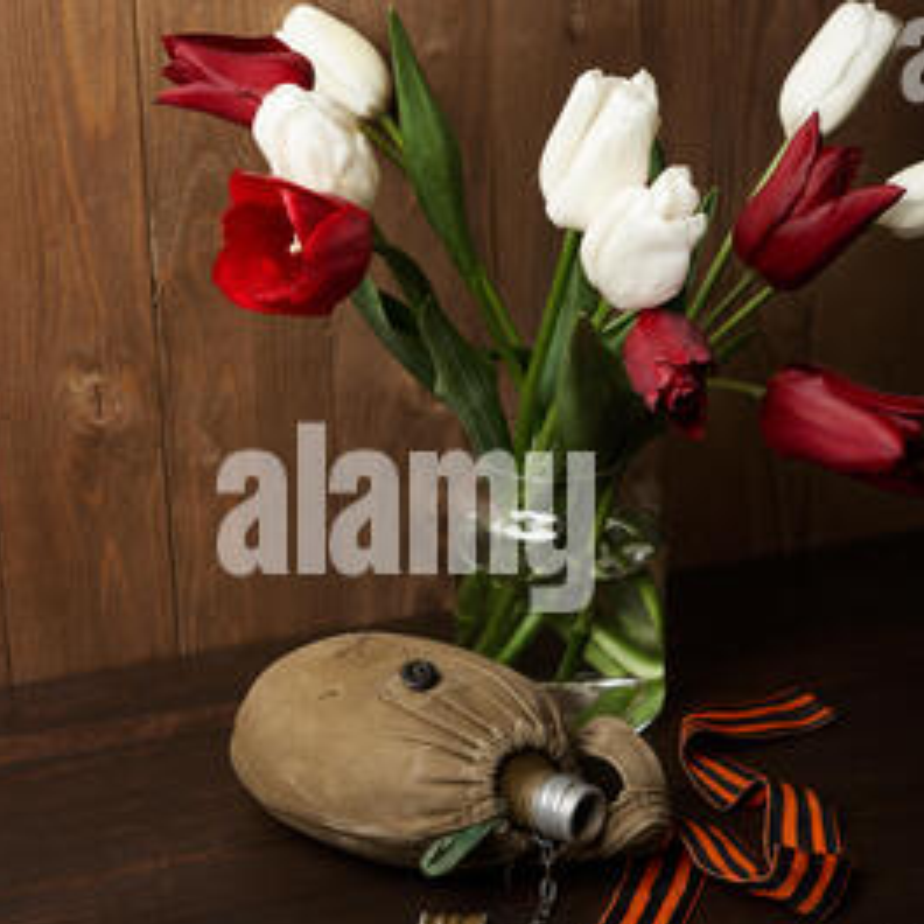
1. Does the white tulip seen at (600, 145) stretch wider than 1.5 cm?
Yes.
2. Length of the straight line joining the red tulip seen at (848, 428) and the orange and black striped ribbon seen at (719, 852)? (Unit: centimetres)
Approx. 16.1 cm.
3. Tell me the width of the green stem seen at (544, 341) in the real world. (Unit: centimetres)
Approx. 0.6 cm.
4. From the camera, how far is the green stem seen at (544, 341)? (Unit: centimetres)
Approx. 94.2 cm.
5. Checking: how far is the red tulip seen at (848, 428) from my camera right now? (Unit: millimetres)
Approx. 886 mm.
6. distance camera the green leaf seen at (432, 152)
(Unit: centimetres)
Approx. 94.7 cm.
